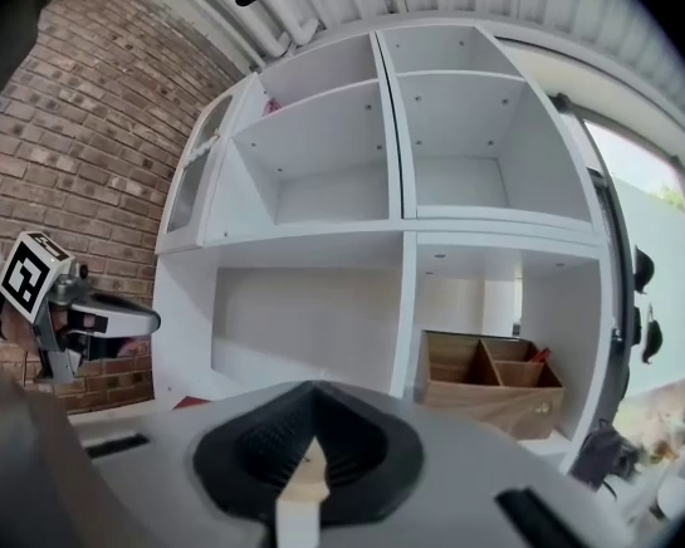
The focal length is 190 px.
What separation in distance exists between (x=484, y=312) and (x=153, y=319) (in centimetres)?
69.5

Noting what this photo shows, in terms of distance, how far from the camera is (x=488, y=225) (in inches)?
7.57

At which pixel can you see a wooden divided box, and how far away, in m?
[492,375], 0.194 m

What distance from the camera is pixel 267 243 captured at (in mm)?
312

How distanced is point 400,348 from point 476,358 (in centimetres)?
18.2

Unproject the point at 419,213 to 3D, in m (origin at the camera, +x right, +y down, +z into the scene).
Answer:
(0.093, -0.074, 0.220)

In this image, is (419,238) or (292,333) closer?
(419,238)

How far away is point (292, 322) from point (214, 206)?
0.422 m

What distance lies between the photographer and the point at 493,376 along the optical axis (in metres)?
0.189

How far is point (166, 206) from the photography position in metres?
0.461

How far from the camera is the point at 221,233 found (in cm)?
40.8

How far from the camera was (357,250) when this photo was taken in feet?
1.080

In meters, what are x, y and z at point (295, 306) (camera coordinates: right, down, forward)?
(-0.156, 0.107, 0.617)

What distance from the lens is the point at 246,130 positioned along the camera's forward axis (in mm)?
390

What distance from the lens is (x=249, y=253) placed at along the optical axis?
1.320 ft

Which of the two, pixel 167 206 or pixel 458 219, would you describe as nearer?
pixel 458 219

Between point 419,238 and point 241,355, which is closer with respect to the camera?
point 419,238

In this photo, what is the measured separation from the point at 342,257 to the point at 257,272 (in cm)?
44.0
